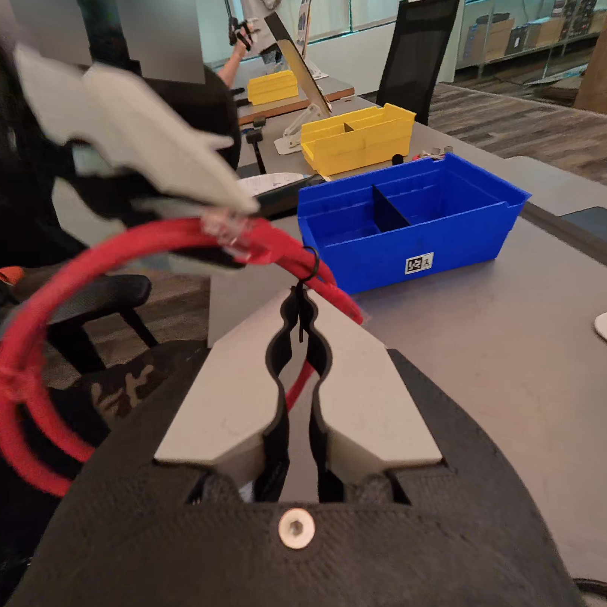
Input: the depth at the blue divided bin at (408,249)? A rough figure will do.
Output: About 0.43 meters
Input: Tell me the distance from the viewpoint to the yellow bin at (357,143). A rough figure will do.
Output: About 0.86 meters
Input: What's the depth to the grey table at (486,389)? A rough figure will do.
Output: About 0.32 meters
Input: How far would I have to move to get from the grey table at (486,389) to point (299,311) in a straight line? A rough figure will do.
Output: About 0.29 meters
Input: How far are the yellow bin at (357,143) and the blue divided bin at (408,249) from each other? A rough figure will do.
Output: About 0.56 meters
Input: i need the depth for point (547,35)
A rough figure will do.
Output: About 4.16 meters
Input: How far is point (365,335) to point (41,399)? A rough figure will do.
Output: About 0.11 meters
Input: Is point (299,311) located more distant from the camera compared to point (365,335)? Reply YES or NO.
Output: YES
